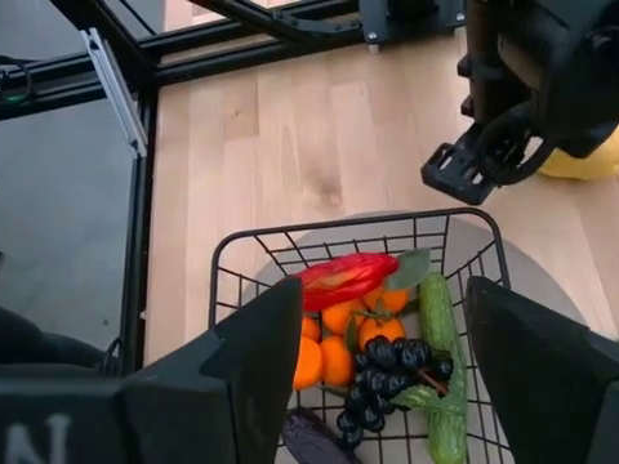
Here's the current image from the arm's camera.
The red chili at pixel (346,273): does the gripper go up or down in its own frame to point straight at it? For pointing at the red chili at pixel (346,273), the required vertical shift in the gripper frame is down.
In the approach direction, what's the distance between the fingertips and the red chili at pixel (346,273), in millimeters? The gripper's remaining advance to be level with the red chili at pixel (346,273) is 226 millimeters.
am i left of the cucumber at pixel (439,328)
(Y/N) Y
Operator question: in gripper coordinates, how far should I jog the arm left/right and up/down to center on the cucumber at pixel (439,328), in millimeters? The sideways and vertical offset from the gripper's axis to the cucumber at pixel (439,328) is 82 millimeters right and 156 millimeters down.
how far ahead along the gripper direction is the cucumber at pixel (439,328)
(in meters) The approach-axis offset between the TCP and the cucumber at pixel (439,328) is 0.221 meters.
